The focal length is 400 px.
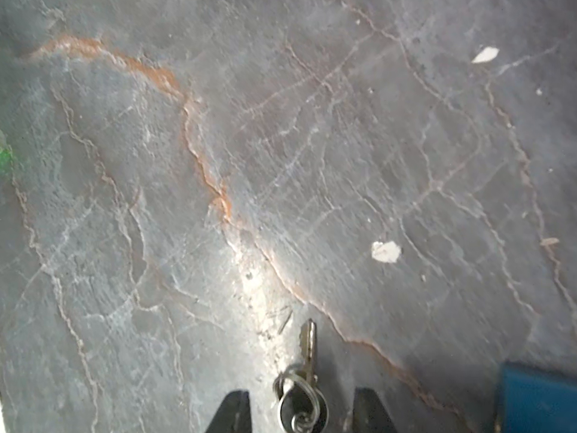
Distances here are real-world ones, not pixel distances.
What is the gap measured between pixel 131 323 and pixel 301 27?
0.11m

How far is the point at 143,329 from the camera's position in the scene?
14.1 cm

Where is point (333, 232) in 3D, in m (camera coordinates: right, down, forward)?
(0.014, 0.004, 0.122)

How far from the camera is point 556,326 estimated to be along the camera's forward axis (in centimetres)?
10.2

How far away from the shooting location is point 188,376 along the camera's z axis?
0.13m

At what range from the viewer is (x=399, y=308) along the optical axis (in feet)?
0.38

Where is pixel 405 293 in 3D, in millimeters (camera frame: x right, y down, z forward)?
(33, 20, 114)

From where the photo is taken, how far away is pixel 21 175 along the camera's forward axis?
0.536 feet

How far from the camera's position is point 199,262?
0.14m

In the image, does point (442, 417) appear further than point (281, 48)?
No

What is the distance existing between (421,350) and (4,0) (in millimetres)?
212

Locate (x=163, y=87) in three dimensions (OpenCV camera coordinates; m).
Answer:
(-0.045, -0.044, 0.145)

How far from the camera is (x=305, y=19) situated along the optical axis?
12.9 centimetres

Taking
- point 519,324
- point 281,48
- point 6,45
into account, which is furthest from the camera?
point 6,45

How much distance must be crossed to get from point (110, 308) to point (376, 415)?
4.01 inches

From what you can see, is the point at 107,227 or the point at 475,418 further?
the point at 107,227

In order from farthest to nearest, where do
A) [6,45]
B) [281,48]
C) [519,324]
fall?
[6,45] → [281,48] → [519,324]

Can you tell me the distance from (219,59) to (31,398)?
5.25 inches

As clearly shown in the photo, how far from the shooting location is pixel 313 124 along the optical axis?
12.6 cm

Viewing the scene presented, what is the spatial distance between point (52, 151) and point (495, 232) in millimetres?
160

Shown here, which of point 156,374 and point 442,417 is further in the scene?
point 156,374

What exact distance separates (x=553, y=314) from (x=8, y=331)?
0.18 meters

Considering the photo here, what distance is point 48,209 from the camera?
158mm
